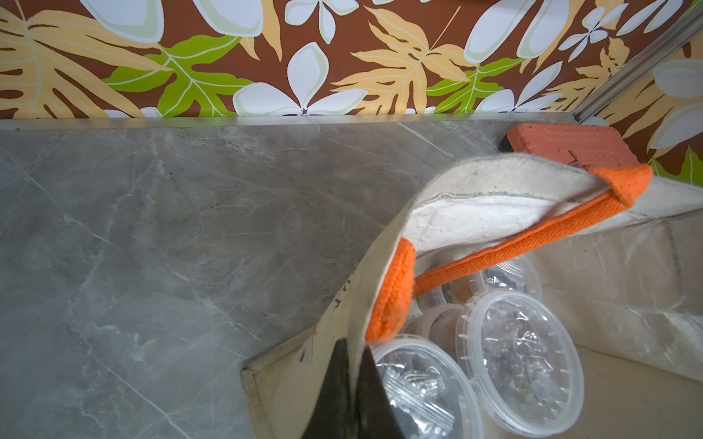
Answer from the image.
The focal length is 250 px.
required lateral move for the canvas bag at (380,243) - Right.
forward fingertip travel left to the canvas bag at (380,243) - 22 millimetres.
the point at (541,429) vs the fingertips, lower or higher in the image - Lower.
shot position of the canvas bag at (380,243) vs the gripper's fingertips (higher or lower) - Higher.
